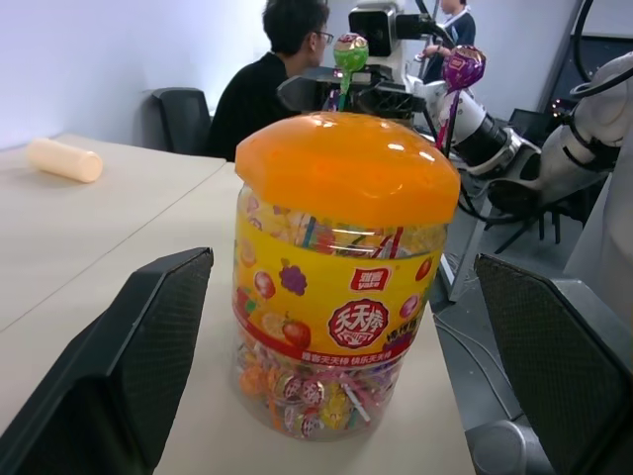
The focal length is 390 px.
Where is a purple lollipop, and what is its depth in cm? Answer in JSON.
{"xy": [465, 66], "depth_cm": 25.6}
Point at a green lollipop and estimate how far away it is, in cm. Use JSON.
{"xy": [350, 48], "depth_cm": 27.7}
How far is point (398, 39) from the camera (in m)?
0.356
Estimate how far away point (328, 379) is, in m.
0.242
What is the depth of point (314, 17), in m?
0.983
